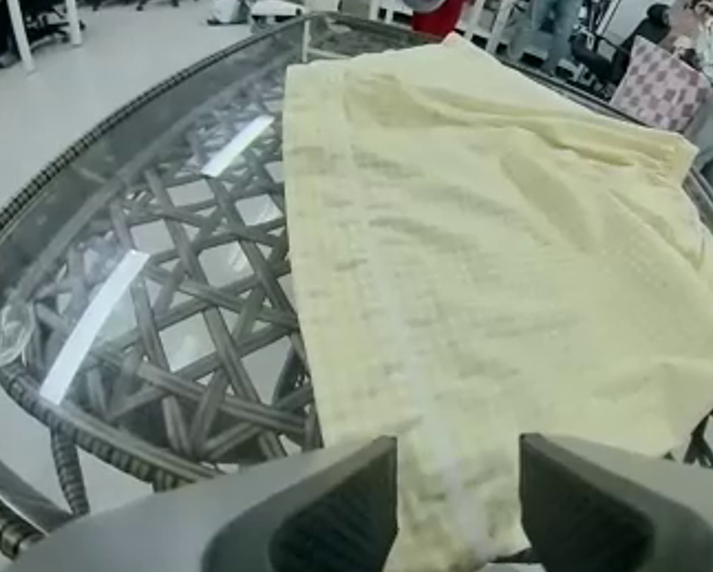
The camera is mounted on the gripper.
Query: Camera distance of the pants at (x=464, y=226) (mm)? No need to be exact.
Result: 175 millimetres.
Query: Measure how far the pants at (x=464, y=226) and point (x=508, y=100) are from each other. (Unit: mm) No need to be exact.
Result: 190 millimetres.
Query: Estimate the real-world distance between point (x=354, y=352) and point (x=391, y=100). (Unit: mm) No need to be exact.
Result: 194 millimetres.
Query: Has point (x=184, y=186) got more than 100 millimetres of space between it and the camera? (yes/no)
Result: Yes.
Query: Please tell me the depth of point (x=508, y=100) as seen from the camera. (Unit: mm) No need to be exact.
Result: 268 millimetres.
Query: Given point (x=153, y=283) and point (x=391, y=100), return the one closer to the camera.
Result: Point (x=153, y=283).
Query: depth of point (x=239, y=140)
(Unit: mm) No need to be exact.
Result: 227 millimetres.
